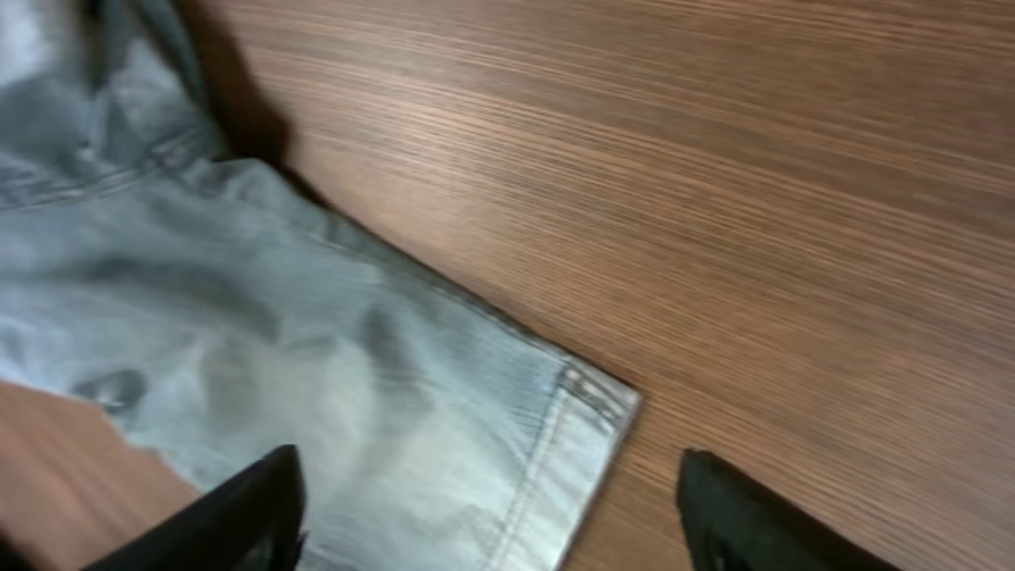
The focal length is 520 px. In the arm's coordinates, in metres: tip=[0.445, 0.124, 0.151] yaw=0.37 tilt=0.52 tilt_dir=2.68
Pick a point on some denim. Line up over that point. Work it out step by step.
Denim: pixel (213, 310)
Going straight down, the gripper lands at: (625, 342)
Offset right in the picture ≈ -0.263 m
Offset up in the picture ≈ 0.005 m
Picture right, in the arm's axes = (cos(yaw), sin(yaw)) = (cos(0.37), sin(0.37)) = (0.932, 0.362)
Picture up, in the arm's axes = (-sin(yaw), cos(yaw)) = (-0.362, 0.932)
Move = offset right × picture right + offset up × picture up = -0.263 × (0.932, 0.362) + 0.005 × (-0.362, 0.932) = (-0.247, -0.091) m
New position = tip + move = (0.445, 0.124) + (-0.247, -0.091) = (0.198, 0.033) m
Length of the move = √((-0.247)² + (-0.091)²) = 0.263 m
Lined up before moving (within 0.02 m)? 0.263 ≥ 0.02, so no
